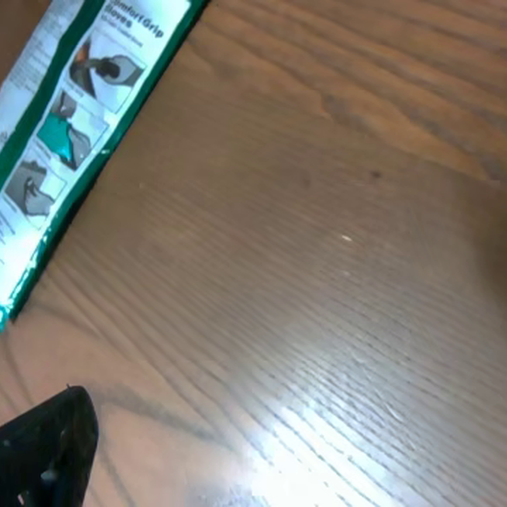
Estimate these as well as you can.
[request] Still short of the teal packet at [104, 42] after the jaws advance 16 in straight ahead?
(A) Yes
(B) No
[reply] B
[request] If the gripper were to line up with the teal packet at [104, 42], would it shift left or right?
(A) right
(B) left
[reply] B
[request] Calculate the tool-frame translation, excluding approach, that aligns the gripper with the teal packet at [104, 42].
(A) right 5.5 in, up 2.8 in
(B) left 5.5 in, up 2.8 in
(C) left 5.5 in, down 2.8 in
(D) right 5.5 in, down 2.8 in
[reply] B
